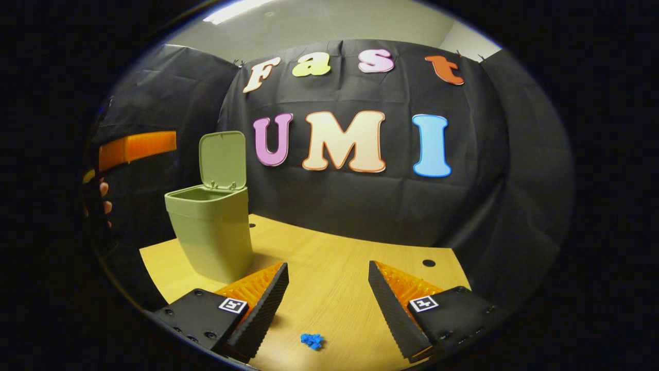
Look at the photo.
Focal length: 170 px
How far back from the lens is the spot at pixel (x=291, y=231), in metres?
0.768 metres

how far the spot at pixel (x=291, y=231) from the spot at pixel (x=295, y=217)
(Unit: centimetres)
9.9 centimetres

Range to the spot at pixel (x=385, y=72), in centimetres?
60.3 centimetres

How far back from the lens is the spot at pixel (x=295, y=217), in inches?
33.3 inches

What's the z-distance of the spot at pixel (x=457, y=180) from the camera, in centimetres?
55.8 centimetres

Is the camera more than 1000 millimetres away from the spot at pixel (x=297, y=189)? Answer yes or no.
no

